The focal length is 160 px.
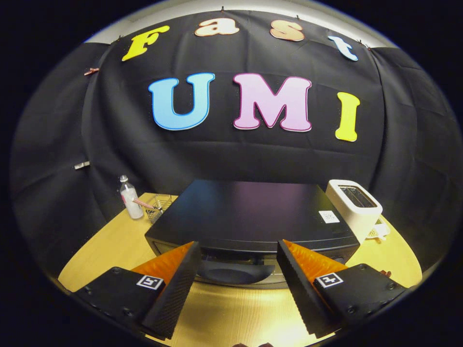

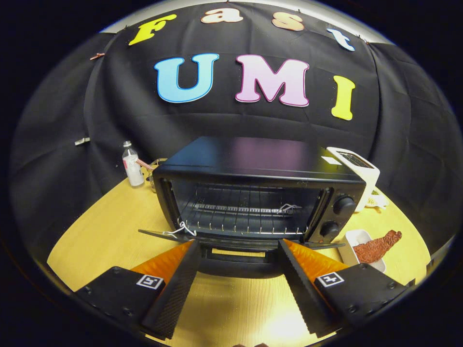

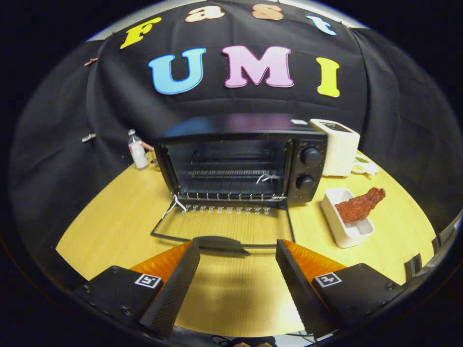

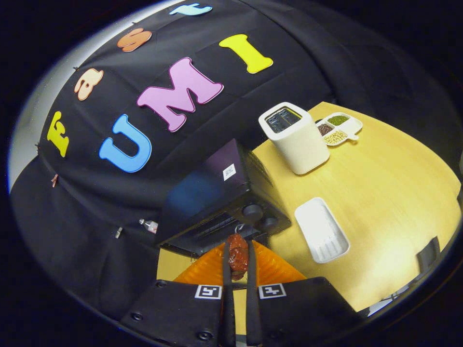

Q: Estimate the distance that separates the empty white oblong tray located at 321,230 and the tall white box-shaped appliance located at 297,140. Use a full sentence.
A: The 3D distance between the empty white oblong tray located at 321,230 and the tall white box-shaped appliance located at 297,140 comes to 234 mm.
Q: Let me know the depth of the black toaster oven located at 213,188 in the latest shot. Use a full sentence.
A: The estimated depth of the black toaster oven located at 213,188 in the latest shot from the camera is 319 mm.
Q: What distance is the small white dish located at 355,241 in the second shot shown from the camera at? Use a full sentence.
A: Relative to the camera, the small white dish located at 355,241 in the second shot shown sits at a depth of 237 mm.
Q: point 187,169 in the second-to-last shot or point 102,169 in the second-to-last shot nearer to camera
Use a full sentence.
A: Comparing point 187,169 in the second-to-last shot with point 102,169 in the second-to-last shot, the nearer to the camera is point 187,169 in the second-to-last shot.
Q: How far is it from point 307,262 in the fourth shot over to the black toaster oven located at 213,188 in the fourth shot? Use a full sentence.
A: The 3D distance between point 307,262 in the fourth shot and the black toaster oven located at 213,188 in the fourth shot comes to 265 mm.
